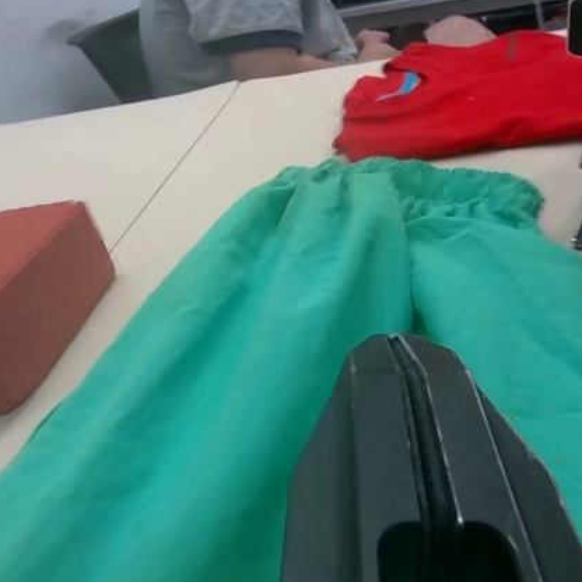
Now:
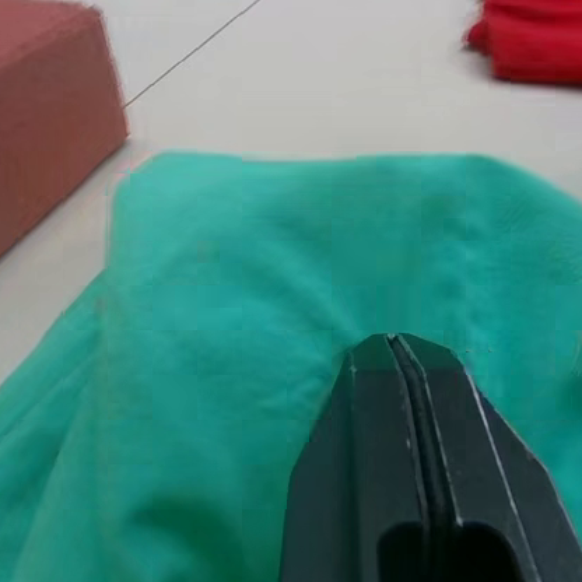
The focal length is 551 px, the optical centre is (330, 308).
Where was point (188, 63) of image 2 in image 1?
[145, 214]
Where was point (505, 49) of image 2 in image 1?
[359, 150]
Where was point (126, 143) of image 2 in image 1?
[115, 277]
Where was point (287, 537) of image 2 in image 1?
on the gripper
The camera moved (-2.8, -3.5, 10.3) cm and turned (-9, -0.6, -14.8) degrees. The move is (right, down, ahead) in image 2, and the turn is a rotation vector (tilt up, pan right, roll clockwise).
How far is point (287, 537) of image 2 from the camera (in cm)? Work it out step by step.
Same point in image 1: it moves with the camera, so can't triangulate
Depth ~ 5.8 cm
